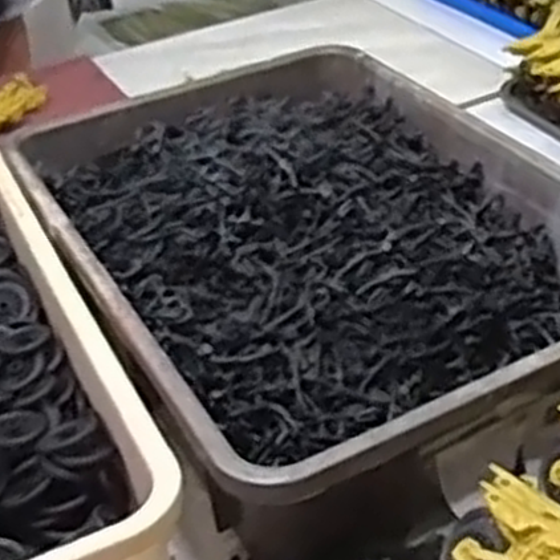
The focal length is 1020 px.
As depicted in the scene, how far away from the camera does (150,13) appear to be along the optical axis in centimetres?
170.6

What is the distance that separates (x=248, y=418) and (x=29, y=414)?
143 mm

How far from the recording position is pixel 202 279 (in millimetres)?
788

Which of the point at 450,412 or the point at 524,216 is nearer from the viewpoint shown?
the point at 450,412

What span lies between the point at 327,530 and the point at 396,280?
213 millimetres

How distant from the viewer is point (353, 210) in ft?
2.646

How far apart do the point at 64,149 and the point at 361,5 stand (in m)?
0.553

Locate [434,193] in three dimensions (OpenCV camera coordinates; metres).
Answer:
(0.131, -0.074, 0.857)

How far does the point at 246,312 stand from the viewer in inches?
29.62

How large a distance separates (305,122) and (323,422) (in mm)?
335

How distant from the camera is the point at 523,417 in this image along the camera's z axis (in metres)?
0.628

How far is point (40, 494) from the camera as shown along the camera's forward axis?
0.629 m

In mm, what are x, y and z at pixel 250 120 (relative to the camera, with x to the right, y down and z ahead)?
(-27, -144, 915)

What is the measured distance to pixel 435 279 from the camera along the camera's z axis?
2.456 ft

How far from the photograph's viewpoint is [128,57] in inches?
50.32

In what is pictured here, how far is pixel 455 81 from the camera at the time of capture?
117.8cm

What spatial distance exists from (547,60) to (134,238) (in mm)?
462

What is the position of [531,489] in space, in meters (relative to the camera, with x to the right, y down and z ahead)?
(0.139, 0.115, 0.559)

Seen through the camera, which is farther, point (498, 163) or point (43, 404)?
point (498, 163)

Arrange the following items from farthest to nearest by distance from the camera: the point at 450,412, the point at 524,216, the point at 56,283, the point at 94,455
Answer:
1. the point at 524,216
2. the point at 56,283
3. the point at 94,455
4. the point at 450,412

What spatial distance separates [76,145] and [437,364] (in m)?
0.410

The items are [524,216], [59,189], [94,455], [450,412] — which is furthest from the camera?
[59,189]

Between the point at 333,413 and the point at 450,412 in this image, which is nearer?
the point at 450,412
